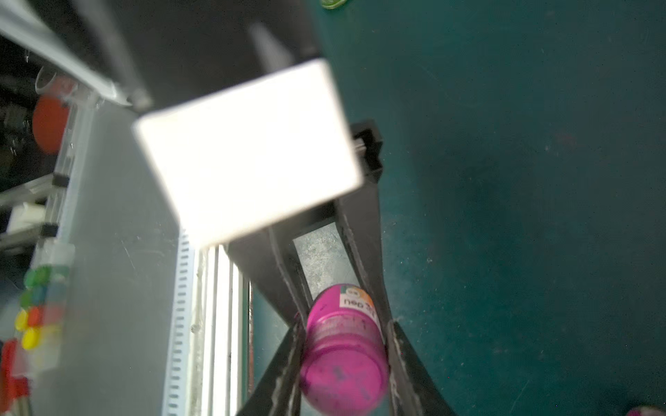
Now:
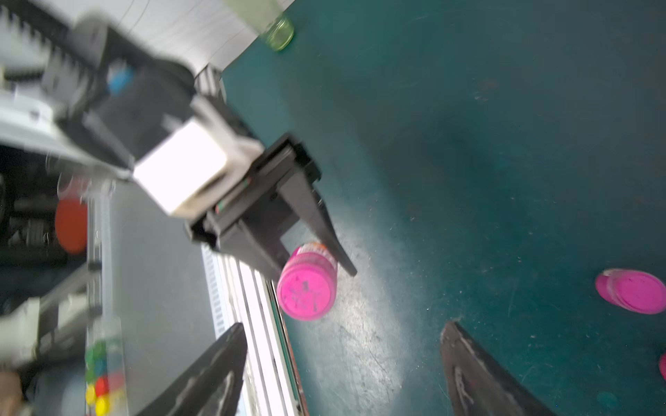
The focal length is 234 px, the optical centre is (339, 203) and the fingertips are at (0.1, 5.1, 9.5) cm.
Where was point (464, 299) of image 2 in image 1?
[463, 373]
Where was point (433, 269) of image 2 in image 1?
[437, 326]
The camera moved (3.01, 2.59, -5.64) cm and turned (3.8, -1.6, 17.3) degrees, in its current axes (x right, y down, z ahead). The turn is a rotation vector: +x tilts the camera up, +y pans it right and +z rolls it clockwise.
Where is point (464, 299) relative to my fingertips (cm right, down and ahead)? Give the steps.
Match in image 1: (463, 373)
Lens distortion: small
With the camera's turn undone = (463, 373) rotated by (-3.8, 1.6, -17.3) degrees = (528, 352)
Parallax in x = 528 - 464 = 64 px
Pixels from centre = 528 - 339 = 189 px
Depth = (focal length * move right - pixels from centre * move ahead) / parallax = (234 * 3.01 - 189 * (-5.64)) / 64 = (704.34 - (-1065.96)) / 64 = 1770.3 / 64 = 27.7 cm
Right of the camera ≈ 14.8 cm
Down from the camera ≈ 10.6 cm
From the fingertips = (right, down, depth) - fingertips = (14.8, 10.6, 27.7) - (0.1, 5.1, 9.5) = (14.7, 5.5, 18.2) cm
Between the fingers? no
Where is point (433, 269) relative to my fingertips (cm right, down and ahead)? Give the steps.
Match in image 1: (437, 326)
Lens distortion: small
With the camera's turn undone = (437, 326) rotated by (-3.8, 1.6, -17.3) degrees = (484, 310)
Parallax in x = 484 - 433 = 51 px
Pixels from centre = 484 - 339 = 145 px
Depth = (focal length * move right - pixels from centre * move ahead) / parallax = (234 * 3.01 - 145 * (-5.64)) / 51 = (704.34 - (-817.8)) / 51 = 1522.14 / 51 = 29.8 cm
Right of the camera ≈ 12.0 cm
Down from the camera ≈ 7.9 cm
From the fingertips = (right, down, depth) - fingertips = (12.0, 7.9, 29.8) - (0.1, 5.1, 9.5) = (11.9, 2.8, 20.3) cm
Between the fingers? no
